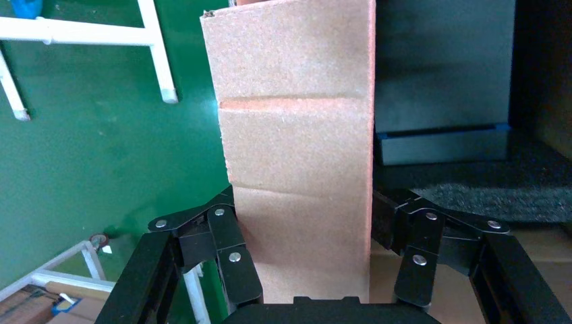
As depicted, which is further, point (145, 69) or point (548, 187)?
point (145, 69)

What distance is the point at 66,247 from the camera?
6.419ft

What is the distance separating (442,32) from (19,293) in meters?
1.74

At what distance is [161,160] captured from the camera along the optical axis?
1.35 meters

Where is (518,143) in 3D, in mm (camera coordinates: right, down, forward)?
(325, -31, 408)

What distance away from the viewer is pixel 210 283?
1.48 metres

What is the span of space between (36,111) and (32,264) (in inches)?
55.65

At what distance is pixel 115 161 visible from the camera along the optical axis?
1.45m

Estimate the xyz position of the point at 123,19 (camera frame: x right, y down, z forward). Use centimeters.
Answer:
(-63.1, -56.1, 112.0)

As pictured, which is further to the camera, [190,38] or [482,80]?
[190,38]

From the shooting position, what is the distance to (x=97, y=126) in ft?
4.57

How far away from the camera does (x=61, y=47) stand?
4.174 feet

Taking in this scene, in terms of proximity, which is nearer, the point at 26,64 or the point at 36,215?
the point at 26,64

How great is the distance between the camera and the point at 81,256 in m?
1.74

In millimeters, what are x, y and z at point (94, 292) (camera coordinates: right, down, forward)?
(-776, 514, 1175)

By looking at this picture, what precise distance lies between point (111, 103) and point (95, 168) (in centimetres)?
42.0

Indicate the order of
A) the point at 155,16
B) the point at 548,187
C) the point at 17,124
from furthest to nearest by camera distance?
the point at 17,124, the point at 155,16, the point at 548,187

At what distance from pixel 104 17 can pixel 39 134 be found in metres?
0.84

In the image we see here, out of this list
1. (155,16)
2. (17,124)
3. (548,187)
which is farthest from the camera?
(17,124)

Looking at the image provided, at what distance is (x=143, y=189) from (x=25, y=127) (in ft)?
2.51

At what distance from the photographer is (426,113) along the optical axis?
41.6 centimetres

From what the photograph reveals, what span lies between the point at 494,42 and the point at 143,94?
123.1 centimetres

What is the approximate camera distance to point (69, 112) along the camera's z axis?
4.641 ft
